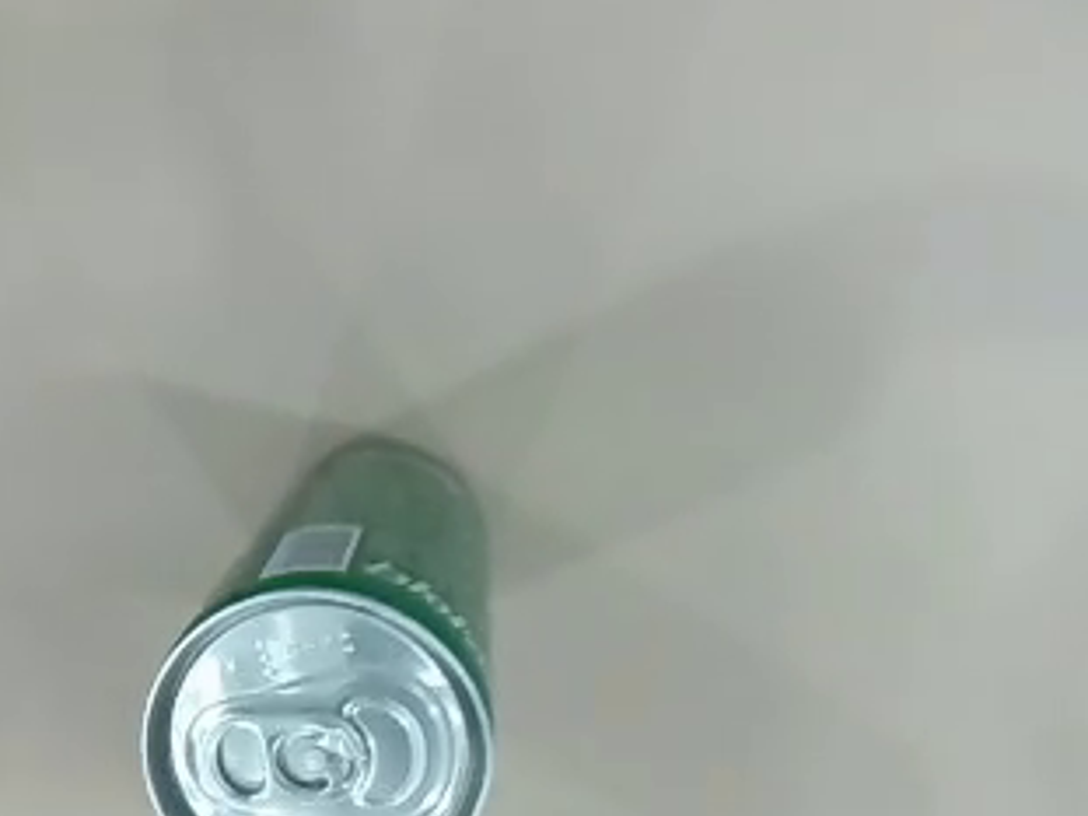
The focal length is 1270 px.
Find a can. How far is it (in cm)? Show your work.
Pixel: (320, 716)
Edges: (159, 675), (488, 675)
Apparent span = 488 - 159 = 329 px
Actual span ≈ 4.8 cm
Depth = focal length · actual span / apparent span = 1270 · 4.8 / 329 = 18.5 cm
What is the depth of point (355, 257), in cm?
28.6
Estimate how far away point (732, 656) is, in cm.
31.1
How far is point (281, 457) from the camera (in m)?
0.302
